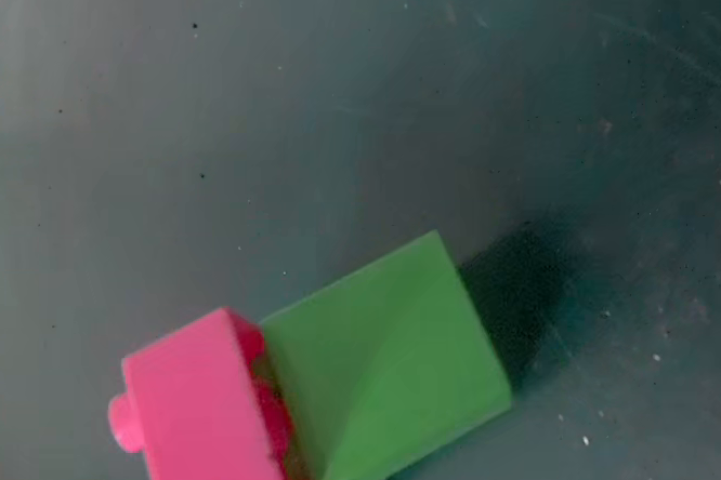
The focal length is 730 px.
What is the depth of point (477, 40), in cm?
16.0
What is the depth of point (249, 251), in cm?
24.4
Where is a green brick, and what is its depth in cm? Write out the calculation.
Location: (380, 355)
Opposite edges: (291, 415), (478, 322)
Size in the image = √((478 - 291)² + (415 - 322)²) = 209 px
Physical size ≈ 3.8 cm
Distance = focal length · physical size / size in the image = 730 · 3.8 / 209 = 13.3 cm
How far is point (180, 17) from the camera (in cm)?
26.8
